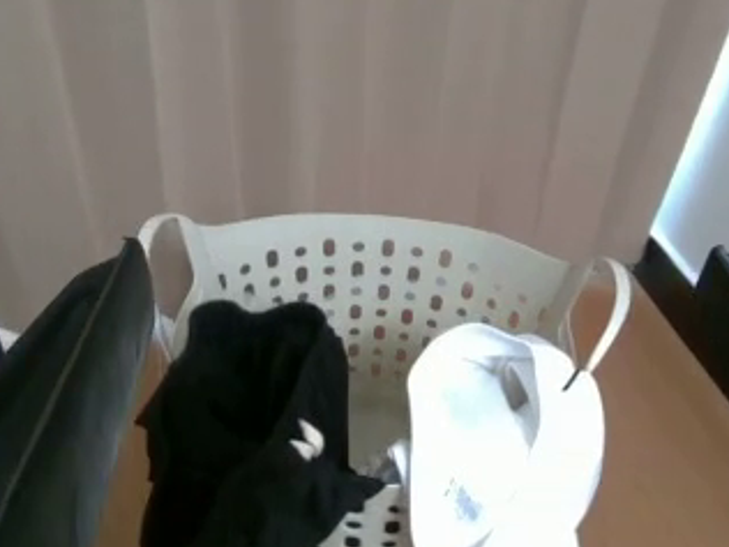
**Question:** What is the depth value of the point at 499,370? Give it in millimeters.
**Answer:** 624mm.

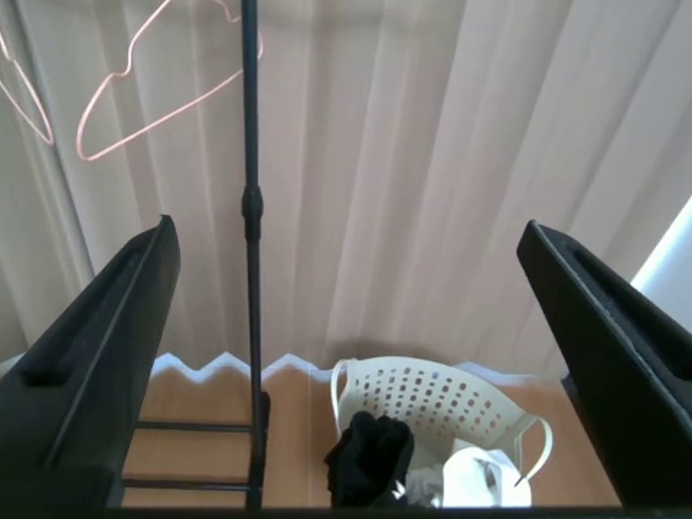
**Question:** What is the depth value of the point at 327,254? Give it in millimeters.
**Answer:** 1222mm.

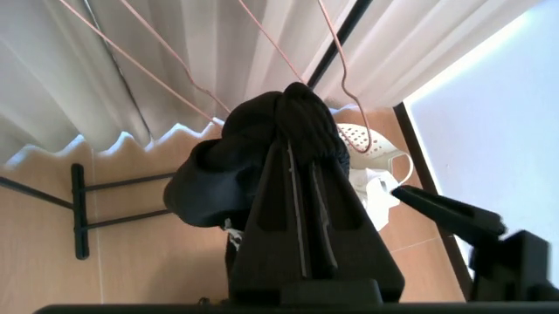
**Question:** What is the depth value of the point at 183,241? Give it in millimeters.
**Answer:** 1308mm.

